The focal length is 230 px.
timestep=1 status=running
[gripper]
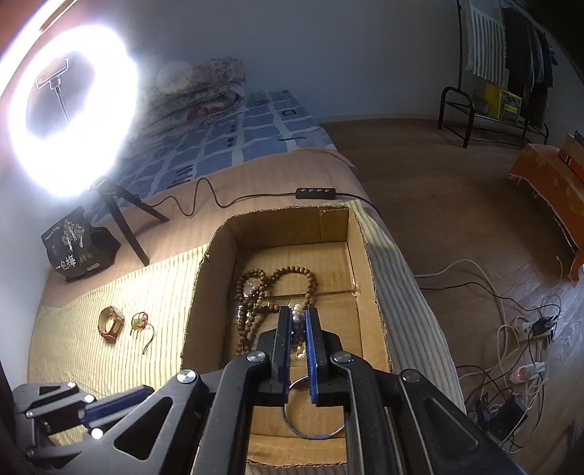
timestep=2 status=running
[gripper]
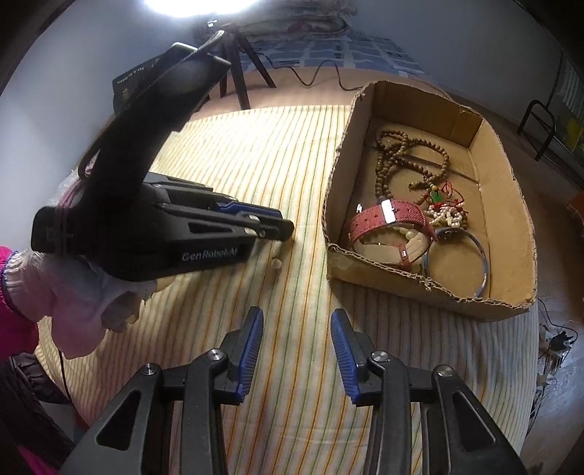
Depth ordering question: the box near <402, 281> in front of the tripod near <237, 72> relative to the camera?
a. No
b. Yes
b
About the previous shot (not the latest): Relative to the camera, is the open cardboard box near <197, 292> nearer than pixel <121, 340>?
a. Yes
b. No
a
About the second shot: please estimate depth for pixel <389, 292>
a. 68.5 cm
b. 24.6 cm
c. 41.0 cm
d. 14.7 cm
d
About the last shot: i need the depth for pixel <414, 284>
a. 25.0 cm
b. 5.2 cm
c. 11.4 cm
c
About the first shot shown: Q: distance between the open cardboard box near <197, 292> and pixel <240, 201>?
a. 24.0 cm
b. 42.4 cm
a
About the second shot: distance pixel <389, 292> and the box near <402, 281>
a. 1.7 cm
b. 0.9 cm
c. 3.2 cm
c
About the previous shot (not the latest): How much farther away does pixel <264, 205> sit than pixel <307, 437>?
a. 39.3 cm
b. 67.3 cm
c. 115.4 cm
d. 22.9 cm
d
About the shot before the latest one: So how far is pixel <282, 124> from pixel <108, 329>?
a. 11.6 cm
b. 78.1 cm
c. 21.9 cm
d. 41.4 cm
b
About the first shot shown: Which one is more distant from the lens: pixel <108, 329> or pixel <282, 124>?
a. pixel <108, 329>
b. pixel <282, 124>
b
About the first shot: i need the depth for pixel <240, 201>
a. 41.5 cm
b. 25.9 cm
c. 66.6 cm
a
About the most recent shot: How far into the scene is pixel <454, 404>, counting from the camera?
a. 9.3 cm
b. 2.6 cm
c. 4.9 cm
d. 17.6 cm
c
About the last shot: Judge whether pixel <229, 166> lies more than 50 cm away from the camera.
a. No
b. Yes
a
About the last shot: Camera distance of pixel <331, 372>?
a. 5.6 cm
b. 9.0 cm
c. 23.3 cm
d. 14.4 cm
d
